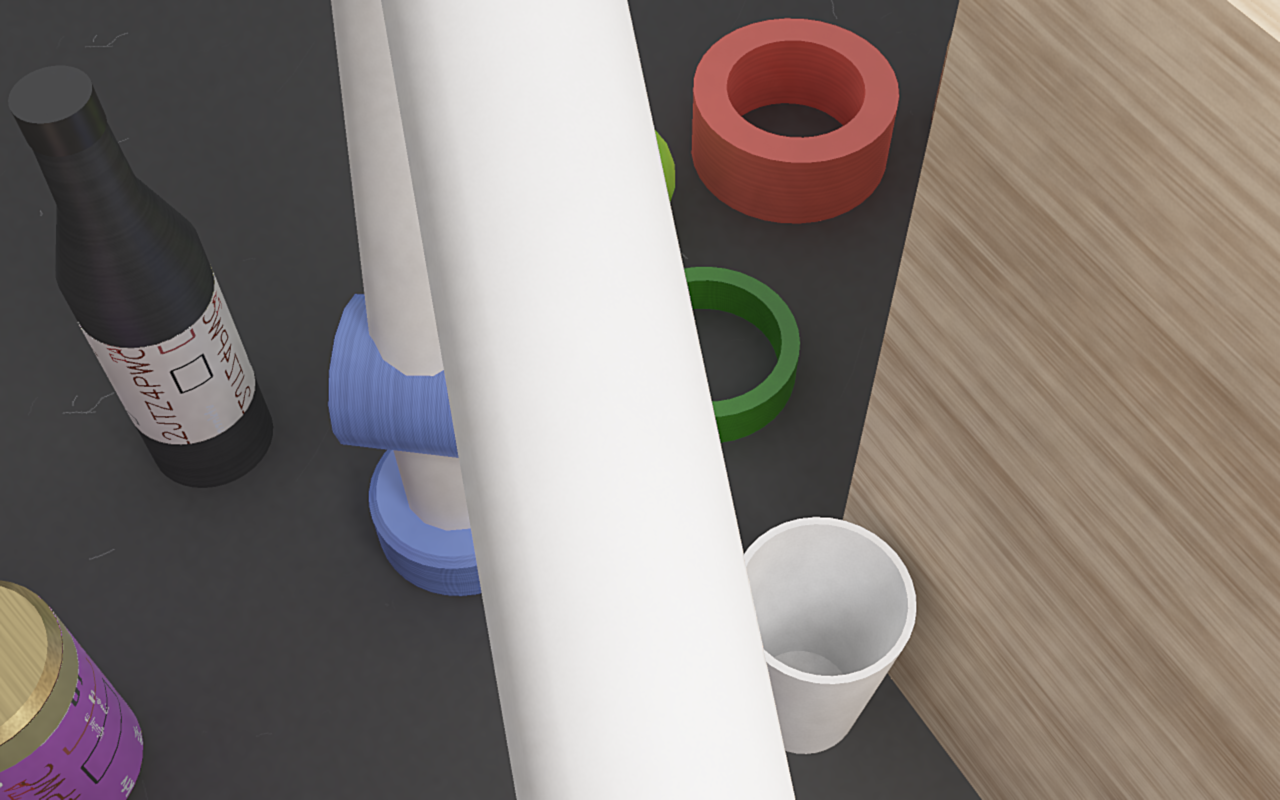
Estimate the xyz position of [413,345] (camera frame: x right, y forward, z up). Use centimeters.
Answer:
(-8.6, 54.0, 2.1)

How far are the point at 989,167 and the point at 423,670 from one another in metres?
0.363

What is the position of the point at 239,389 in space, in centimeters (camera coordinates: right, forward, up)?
(-18.6, 65.7, 0.5)

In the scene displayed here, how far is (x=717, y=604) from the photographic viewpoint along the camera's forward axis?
0.240m

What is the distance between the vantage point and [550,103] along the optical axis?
0.253 meters

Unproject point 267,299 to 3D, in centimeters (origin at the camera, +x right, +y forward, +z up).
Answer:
(-19.9, 75.7, 5.4)

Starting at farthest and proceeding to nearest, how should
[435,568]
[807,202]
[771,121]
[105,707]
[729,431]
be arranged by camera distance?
[771,121] → [807,202] → [729,431] → [435,568] → [105,707]

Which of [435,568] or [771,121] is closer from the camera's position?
[435,568]

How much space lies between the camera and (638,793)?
0.746 ft

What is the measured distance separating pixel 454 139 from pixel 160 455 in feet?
1.532

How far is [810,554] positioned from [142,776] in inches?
11.91

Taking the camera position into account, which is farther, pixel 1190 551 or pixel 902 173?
pixel 902 173

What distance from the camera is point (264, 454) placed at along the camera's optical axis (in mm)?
701

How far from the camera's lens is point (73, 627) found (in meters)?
0.650

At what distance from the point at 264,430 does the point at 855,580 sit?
11.84 inches

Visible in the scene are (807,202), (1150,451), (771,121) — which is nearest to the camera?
(1150,451)

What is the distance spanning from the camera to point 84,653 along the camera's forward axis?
1.848ft

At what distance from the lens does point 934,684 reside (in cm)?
59.2

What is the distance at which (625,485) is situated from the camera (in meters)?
0.239

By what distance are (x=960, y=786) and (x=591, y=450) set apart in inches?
16.67

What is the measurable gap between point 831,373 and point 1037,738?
0.248m

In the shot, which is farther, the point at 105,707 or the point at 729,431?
the point at 729,431

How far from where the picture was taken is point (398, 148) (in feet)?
1.592
